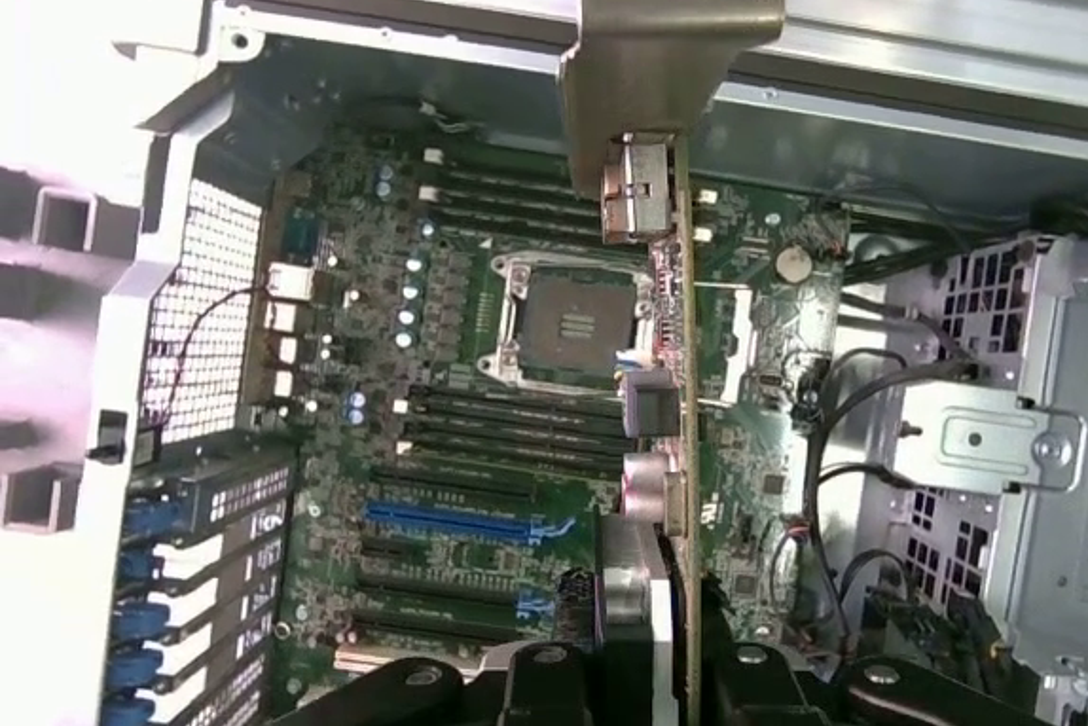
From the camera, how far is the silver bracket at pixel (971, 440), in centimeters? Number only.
33.9

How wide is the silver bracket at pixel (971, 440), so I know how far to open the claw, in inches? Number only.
1.9

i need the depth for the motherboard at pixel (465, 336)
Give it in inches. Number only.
16.2

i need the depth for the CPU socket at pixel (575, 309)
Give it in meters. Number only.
0.411

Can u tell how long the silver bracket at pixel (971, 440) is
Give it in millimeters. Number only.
84

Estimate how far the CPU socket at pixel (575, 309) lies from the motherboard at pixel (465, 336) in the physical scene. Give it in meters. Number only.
0.062

